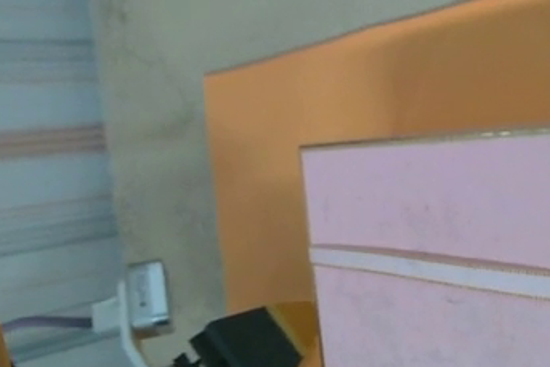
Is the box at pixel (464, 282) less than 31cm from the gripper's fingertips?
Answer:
Yes
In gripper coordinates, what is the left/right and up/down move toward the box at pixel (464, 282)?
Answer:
5.7cm to the right, 9.9cm down
